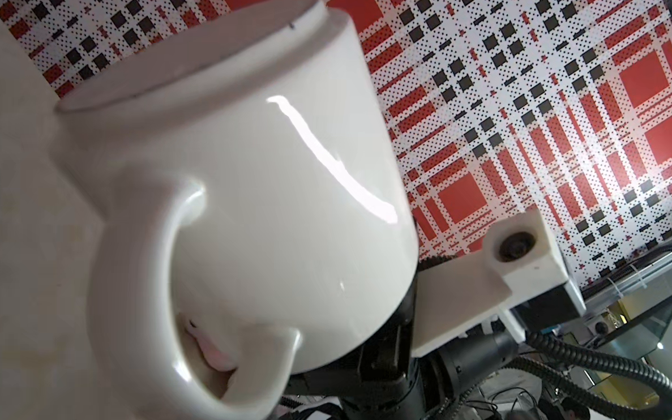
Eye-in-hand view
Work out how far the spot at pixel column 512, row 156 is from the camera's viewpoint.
Approximately 66.4 centimeters.
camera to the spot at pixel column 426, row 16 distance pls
Somewhere near 63.6 centimeters.
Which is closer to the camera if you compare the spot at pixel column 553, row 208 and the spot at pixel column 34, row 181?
Going with the spot at pixel column 34, row 181.
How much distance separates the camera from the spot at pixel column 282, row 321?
Somewhere near 10.2 centimeters.
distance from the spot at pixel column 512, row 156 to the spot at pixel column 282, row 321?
Around 66.6 centimeters, point to point.
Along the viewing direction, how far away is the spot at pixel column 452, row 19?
Looks like 63.1 centimeters.
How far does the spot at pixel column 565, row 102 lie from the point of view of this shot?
The spot at pixel column 565, row 102 sits about 63.2 centimeters away.
